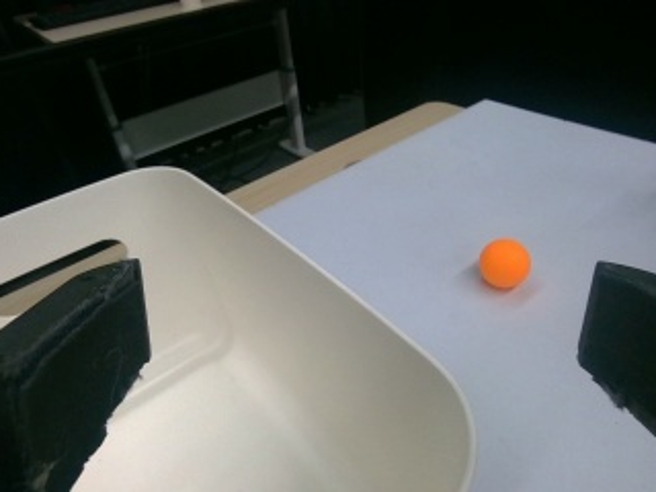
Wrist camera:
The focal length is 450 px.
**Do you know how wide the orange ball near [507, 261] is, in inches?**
1.5 in

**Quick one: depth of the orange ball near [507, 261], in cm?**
35.4 cm

